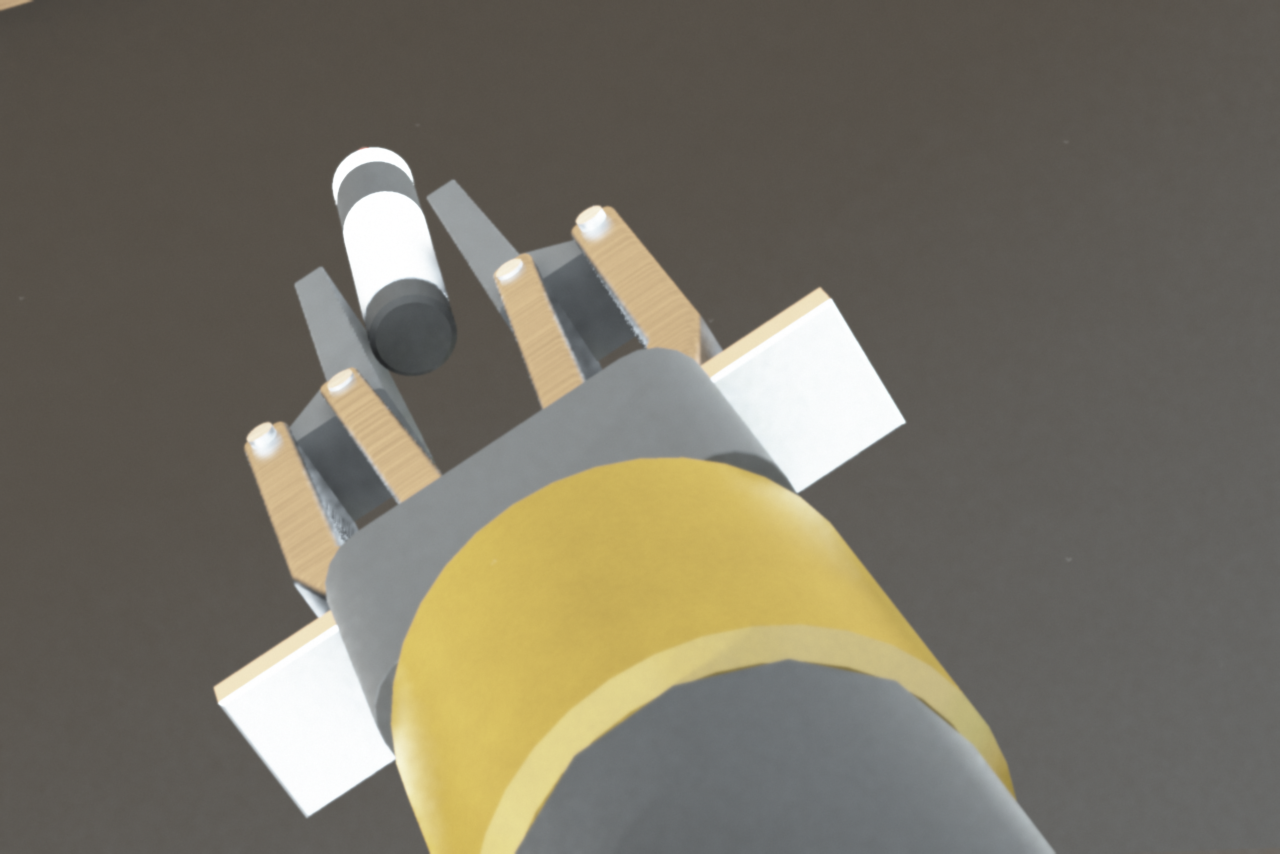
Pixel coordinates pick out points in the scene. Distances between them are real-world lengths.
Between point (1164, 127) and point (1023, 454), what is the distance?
0.430 m

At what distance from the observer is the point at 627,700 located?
34.1 cm

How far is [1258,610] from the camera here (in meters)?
1.983

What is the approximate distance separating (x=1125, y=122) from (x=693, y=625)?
2.146 meters

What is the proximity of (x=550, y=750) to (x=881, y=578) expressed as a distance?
1687mm

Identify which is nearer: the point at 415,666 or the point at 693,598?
the point at 693,598

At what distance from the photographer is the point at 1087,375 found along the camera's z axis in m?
2.186

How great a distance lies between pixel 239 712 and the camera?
43.3 centimetres

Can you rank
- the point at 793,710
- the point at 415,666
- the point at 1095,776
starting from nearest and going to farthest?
1. the point at 793,710
2. the point at 415,666
3. the point at 1095,776

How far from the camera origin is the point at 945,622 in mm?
1984

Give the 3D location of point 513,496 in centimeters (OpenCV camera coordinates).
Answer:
(-1.6, 0.9, 41.2)

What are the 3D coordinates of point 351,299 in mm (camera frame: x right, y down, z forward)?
(-208, -92, 2289)

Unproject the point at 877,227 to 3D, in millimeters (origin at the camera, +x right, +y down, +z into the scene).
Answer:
(175, -147, 2340)

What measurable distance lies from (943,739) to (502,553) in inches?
2.60

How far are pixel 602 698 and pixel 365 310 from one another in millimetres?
200

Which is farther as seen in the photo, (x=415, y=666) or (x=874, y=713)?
(x=415, y=666)

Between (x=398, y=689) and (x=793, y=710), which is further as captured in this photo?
(x=398, y=689)

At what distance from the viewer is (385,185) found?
0.570m

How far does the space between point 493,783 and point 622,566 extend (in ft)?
0.101

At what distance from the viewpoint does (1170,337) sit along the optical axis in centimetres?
221.8

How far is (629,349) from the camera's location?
7.310ft

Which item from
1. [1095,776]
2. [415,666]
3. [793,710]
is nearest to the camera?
[793,710]

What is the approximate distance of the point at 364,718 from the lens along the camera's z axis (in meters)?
0.438
